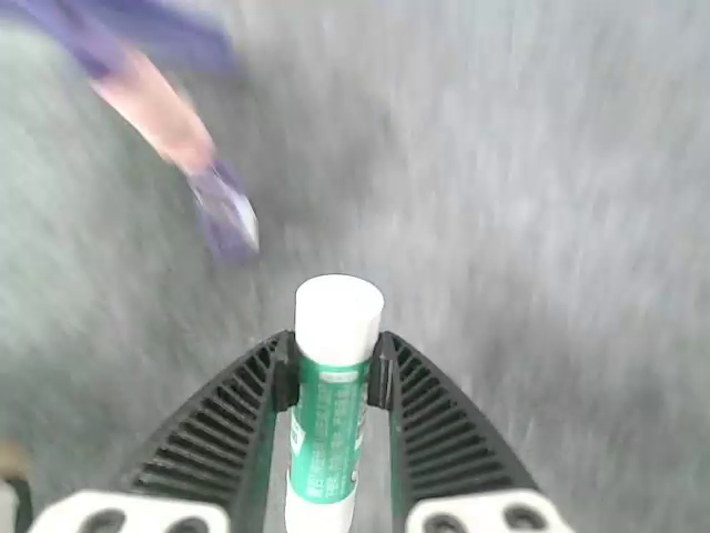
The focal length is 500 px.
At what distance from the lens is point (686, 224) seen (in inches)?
10.19

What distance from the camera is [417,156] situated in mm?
281

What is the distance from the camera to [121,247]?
0.896 feet

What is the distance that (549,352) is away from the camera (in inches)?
9.49

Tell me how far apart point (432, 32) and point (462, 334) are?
18.6cm

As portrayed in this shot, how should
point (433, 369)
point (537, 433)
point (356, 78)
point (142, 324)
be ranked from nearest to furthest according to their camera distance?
point (433, 369) < point (537, 433) < point (142, 324) < point (356, 78)

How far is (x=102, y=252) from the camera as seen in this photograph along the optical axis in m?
0.273

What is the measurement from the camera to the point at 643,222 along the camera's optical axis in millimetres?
260

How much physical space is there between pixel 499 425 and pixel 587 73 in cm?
20.5

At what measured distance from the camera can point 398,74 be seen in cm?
29.9

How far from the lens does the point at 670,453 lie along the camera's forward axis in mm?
223

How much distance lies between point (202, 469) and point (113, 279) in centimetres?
21.5

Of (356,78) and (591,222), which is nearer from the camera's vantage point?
(591,222)

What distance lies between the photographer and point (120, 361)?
0.253 m

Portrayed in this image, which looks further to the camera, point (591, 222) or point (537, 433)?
point (591, 222)

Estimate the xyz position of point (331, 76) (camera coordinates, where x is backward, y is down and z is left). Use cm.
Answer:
(-30.1, -11.5, 2.1)

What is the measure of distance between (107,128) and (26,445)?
7.02 inches

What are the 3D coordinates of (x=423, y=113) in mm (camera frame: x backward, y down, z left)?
(-289, -88, -33)

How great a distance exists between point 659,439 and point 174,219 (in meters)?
0.264

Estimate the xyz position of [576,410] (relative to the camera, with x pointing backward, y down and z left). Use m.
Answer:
(-0.232, 0.066, -0.097)

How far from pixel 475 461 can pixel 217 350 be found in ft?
0.621

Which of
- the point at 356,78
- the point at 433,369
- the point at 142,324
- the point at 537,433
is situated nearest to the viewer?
the point at 433,369

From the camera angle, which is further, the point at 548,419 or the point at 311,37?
the point at 311,37
